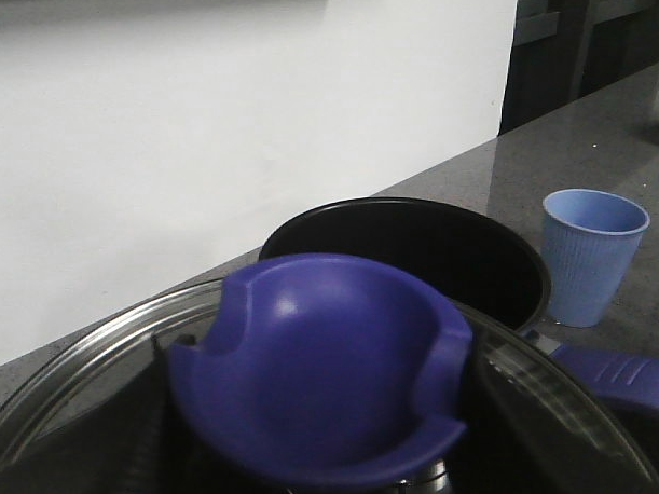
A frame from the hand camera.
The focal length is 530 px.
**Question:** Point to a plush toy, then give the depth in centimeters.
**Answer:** No plush toy in this image.

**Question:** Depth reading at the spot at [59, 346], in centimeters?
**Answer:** 46.1

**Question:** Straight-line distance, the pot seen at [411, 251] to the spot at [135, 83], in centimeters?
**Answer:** 25.9

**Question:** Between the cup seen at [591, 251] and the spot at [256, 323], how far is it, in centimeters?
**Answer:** 38.6

